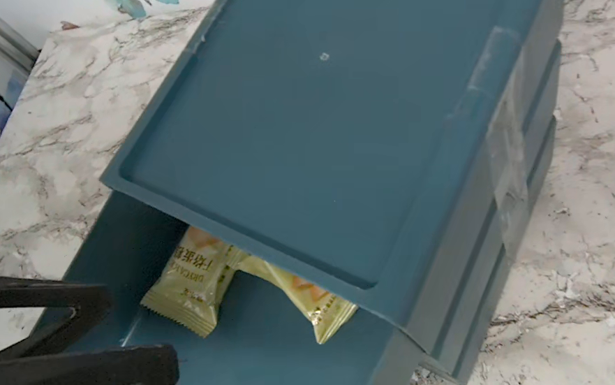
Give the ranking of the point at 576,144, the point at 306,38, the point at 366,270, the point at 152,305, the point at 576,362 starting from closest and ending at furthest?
the point at 366,270 < the point at 306,38 < the point at 152,305 < the point at 576,362 < the point at 576,144

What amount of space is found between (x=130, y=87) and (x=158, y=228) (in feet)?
1.46

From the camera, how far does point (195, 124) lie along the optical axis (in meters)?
0.26

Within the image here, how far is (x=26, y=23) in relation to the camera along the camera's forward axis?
82.5 cm

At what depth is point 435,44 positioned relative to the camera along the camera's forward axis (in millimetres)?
219

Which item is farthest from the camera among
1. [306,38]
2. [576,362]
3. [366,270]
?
[576,362]

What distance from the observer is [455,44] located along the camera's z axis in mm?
214

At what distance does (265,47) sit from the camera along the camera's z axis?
26.6 centimetres

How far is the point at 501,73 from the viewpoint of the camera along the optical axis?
198 mm

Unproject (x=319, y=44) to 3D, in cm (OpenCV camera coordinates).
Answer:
(0.8, -7.1, 25.1)

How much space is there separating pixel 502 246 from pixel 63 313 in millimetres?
252

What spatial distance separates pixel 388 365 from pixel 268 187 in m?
0.09

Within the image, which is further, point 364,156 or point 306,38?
point 306,38

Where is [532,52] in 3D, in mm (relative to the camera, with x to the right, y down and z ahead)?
(111, -64, 220)

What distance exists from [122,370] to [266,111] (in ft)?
0.44

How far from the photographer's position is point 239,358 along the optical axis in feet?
0.88

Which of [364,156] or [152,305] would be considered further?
[152,305]

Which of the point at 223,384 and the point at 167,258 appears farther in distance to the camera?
the point at 167,258

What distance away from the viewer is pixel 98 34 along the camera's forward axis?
77.3cm

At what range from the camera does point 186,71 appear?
0.28m

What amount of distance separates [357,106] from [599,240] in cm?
26.0

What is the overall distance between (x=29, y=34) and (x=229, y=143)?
0.75 metres

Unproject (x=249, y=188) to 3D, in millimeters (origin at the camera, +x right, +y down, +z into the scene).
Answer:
(-25, -1, 228)
